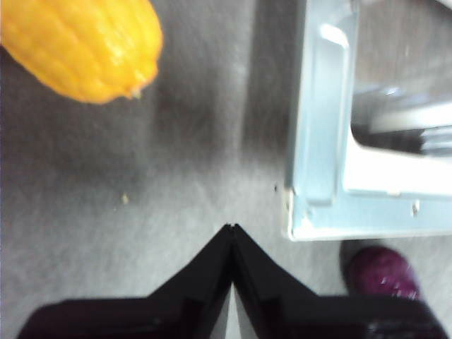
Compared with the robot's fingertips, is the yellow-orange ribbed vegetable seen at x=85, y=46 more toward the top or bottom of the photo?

top

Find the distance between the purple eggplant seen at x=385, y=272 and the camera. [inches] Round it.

around 8 in

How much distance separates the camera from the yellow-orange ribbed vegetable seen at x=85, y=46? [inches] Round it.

around 4 in

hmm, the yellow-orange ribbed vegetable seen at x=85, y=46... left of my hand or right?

left

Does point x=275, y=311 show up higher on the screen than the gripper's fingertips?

no

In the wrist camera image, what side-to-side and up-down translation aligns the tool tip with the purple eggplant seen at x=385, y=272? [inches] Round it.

right by 4 in, down by 2 in

